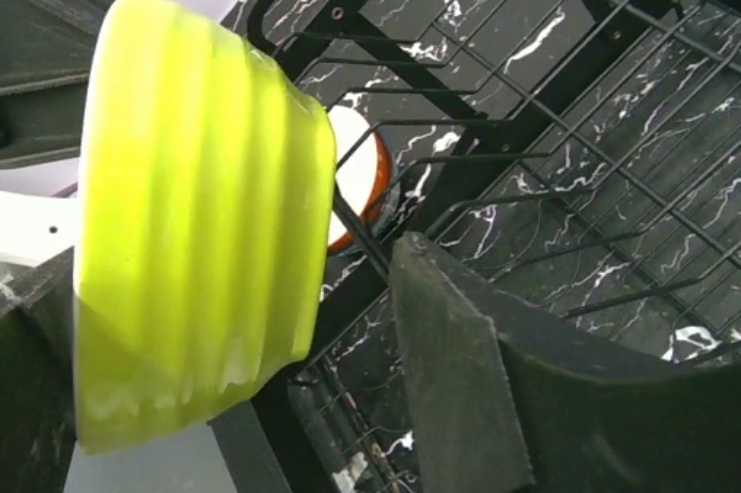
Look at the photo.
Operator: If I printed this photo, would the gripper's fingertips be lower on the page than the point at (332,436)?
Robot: no
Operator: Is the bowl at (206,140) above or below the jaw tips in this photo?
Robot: above
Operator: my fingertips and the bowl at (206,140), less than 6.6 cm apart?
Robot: yes
